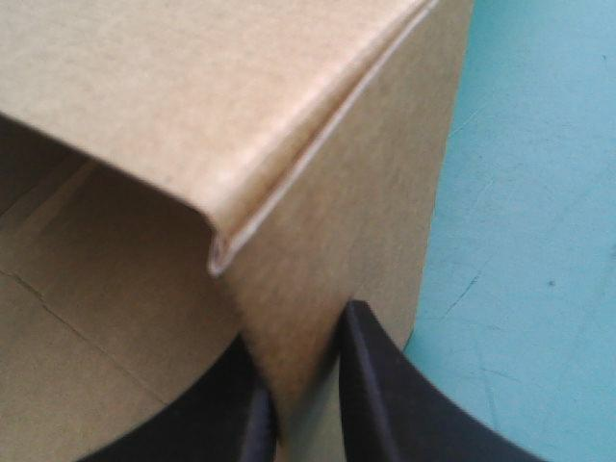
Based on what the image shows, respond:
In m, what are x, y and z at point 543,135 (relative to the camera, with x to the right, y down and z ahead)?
(0.142, -0.044, 0.288)

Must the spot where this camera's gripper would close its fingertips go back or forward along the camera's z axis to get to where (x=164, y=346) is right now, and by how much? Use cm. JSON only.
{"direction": "forward", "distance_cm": 11.8}

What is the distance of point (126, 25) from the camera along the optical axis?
8.3 cm

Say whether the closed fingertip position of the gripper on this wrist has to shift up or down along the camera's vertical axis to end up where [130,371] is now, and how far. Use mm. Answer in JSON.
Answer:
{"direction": "down", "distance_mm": 49}

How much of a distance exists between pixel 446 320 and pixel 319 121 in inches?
7.78

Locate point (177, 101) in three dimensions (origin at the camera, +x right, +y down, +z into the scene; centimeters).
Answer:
(-1.9, -1.6, 7.1)

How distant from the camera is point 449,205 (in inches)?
10.86

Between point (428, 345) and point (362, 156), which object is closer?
point (362, 156)

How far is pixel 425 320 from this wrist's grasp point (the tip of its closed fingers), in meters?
0.139

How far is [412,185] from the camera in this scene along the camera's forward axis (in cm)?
13.0

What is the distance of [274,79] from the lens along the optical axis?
0.073 metres

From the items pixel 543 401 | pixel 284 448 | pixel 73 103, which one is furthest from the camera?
pixel 543 401

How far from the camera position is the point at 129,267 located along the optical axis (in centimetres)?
25.5

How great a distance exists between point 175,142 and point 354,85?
30 millimetres

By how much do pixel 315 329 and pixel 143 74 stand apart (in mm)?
57

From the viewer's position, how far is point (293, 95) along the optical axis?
70mm

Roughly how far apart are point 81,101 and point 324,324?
2.45 inches

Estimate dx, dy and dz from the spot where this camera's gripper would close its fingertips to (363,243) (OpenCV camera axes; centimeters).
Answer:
(1.1, -2.4, -1.4)

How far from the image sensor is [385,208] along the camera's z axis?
0.115m

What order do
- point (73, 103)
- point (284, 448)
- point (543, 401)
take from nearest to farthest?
point (73, 103) → point (284, 448) → point (543, 401)

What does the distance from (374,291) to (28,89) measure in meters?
0.096

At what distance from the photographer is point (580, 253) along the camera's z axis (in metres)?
0.247

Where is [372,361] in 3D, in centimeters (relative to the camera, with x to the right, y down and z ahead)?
(1.2, 2.8, 8.8)

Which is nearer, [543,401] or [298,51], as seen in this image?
[298,51]

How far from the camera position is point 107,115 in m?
0.069

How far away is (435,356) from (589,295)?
3.18 inches

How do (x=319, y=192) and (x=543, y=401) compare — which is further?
(x=543, y=401)
